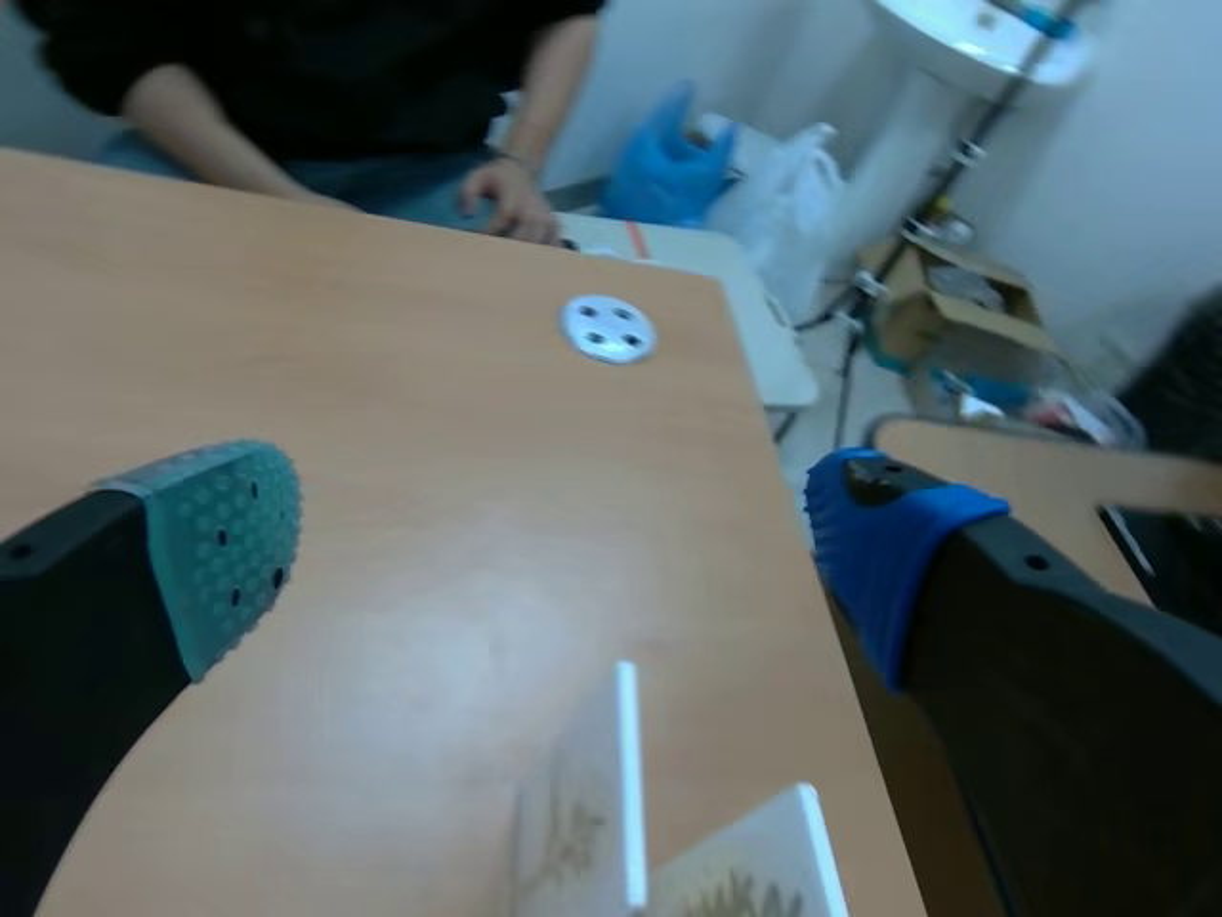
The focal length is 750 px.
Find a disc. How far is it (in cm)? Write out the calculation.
Location: (606, 327)
Edge pixels: (563, 307), (652, 351)
Span in the image = sqrt((652 - 563)**2 + (351 - 307)**2) = 99 px
Actual span ~ 7.9 cm
Depth = focal length * actual span / span in the image = 750 * 7.9 / 99 = 59.8 cm
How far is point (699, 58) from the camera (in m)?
1.95
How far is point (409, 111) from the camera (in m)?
0.83
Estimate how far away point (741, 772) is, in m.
0.39
